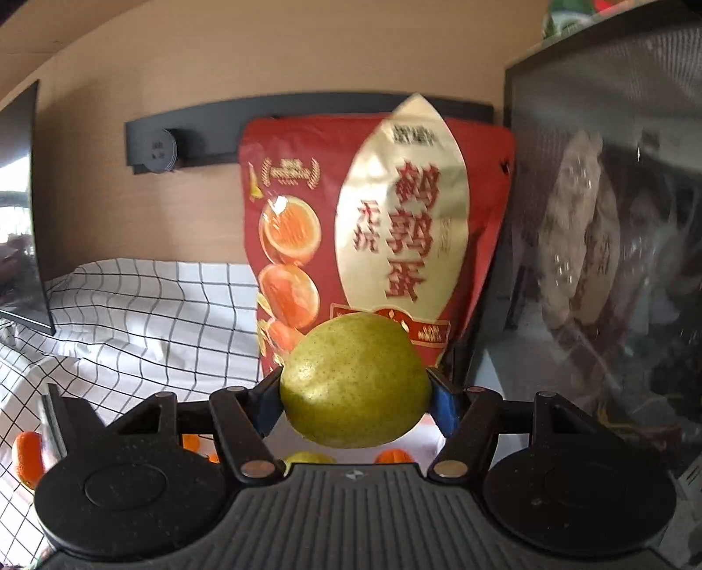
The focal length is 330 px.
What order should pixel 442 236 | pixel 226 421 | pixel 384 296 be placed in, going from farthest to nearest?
pixel 384 296
pixel 442 236
pixel 226 421

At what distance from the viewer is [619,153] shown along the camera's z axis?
130 millimetres

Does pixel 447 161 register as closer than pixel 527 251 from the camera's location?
Yes

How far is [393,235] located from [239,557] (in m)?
0.270

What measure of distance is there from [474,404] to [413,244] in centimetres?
21.3

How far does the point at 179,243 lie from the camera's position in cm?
43.6

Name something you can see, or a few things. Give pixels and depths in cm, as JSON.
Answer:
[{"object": "wood-toned wall", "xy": [131, 65], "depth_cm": 30.7}, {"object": "red snack bag", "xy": [377, 228], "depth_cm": 28.5}, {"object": "green pear", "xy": [354, 380], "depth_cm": 10.4}, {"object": "checked cloth", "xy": [131, 316], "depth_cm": 43.4}]

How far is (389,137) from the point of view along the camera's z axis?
0.872 ft

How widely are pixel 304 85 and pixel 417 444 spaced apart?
0.434m

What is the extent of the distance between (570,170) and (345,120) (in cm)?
20.4

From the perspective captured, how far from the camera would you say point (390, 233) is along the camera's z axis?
283 millimetres

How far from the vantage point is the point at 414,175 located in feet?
0.866

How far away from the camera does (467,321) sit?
0.311 metres

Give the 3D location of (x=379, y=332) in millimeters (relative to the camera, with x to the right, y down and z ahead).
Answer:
(8, 12, 116)

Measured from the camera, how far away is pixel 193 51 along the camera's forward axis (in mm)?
301

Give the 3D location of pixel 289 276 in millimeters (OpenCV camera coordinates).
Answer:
(-69, -22, 333)

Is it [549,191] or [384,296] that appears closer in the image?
[549,191]

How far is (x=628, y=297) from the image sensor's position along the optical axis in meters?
0.143
